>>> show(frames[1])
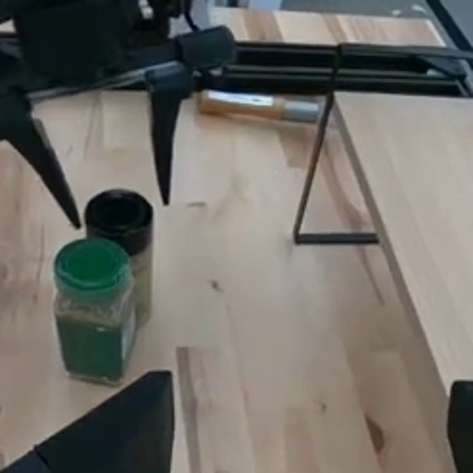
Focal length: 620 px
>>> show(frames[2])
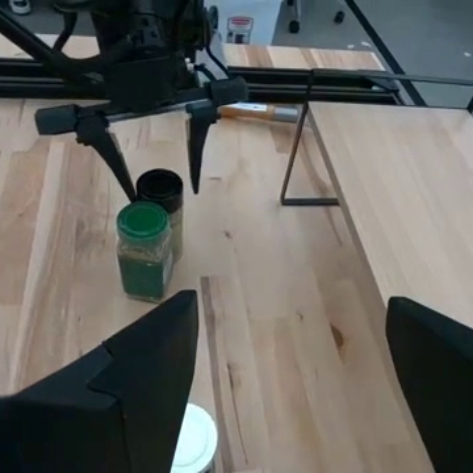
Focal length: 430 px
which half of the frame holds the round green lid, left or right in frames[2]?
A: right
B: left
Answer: B: left
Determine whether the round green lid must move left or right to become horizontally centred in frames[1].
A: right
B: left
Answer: A: right
